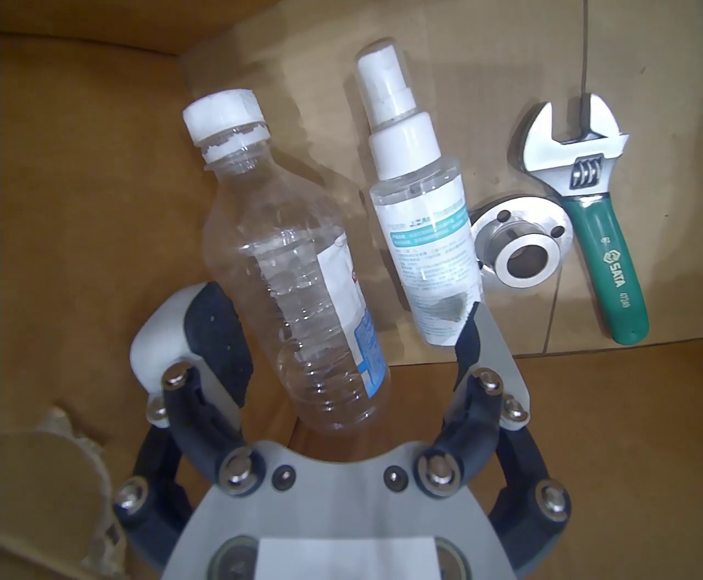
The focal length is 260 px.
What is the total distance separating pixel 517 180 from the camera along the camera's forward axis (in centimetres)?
13.2

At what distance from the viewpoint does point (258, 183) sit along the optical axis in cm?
10.6

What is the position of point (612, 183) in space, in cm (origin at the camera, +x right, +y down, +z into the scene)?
(13.7, -5.5, 12.2)

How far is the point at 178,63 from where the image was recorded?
0.434 ft

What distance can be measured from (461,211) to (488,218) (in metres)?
0.034

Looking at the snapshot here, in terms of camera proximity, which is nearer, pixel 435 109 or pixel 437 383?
pixel 435 109

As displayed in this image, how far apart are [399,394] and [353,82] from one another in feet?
0.631

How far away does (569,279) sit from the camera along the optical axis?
0.498ft

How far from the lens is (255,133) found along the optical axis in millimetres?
104

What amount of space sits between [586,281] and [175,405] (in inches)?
8.43

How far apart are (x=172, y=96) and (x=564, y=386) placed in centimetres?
28.5

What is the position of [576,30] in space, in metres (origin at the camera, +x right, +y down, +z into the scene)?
(0.098, -0.110, 0.094)

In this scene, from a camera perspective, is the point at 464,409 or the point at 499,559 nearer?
the point at 499,559

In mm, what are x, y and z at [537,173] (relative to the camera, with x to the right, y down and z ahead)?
(96, -59, 124)

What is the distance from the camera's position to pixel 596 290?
0.497ft

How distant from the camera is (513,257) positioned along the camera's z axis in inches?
5.70

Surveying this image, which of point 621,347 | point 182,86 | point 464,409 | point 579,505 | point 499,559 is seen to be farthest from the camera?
point 621,347

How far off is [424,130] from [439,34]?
0.046 meters

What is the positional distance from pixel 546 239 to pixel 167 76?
21.6 cm

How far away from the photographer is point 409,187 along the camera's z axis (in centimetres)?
11.4

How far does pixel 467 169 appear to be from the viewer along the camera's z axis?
5.26 inches

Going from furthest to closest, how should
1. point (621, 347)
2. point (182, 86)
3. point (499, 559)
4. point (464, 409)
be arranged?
point (621, 347) → point (182, 86) → point (464, 409) → point (499, 559)

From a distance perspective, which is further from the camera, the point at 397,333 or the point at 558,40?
the point at 397,333
